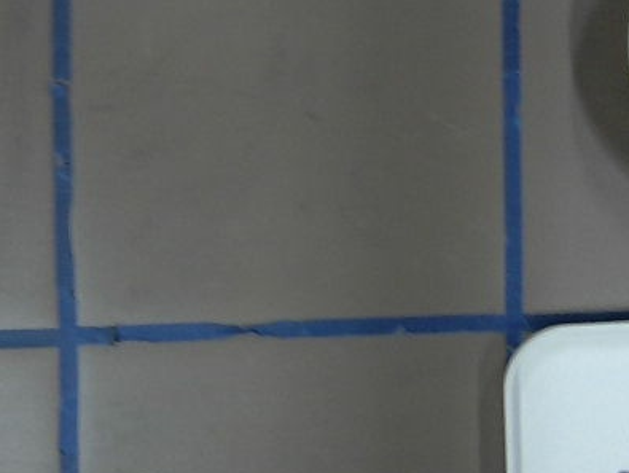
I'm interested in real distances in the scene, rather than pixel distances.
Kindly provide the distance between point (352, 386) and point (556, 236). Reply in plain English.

~5.4 inches

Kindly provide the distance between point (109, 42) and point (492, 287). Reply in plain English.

~9.6 inches

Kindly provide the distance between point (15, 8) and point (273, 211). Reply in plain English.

~6.7 inches

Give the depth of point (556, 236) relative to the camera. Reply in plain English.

It's roughly 15.9 inches from the lens.

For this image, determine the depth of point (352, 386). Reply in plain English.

Its depth is about 15.8 inches.

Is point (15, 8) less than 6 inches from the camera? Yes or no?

No

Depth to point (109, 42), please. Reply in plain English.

I'd estimate 15.3 inches.

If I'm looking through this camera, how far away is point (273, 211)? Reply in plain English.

The camera is 15.6 inches from point (273, 211).

